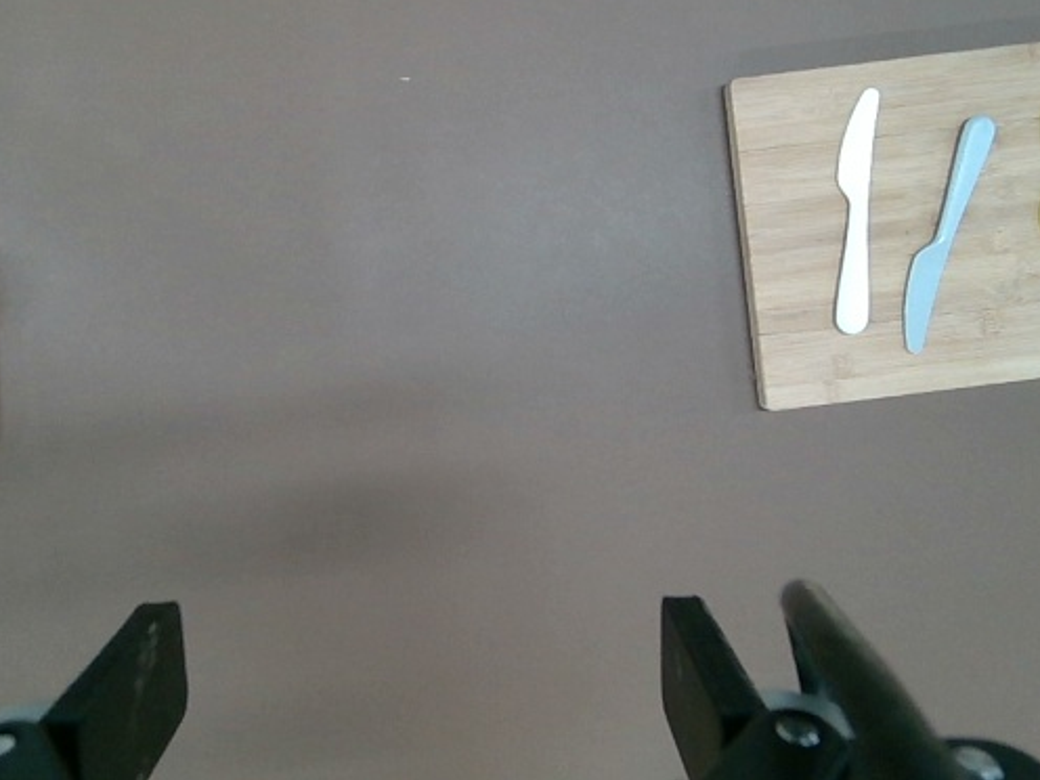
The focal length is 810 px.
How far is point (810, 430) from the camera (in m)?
0.591
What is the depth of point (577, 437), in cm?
59.1
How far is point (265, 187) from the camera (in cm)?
58.6
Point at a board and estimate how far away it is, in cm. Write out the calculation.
Pixel: (1026, 311)
Opposite edges: (930, 55), (968, 384)
Size in the image = sqrt((968 - 930)^2 + (384 - 55)^2) = 331 px
True size ≈ 23.7 cm
Distance = focal length * true size / size in the image = 810 * 23.7 / 331 = 58.0 cm
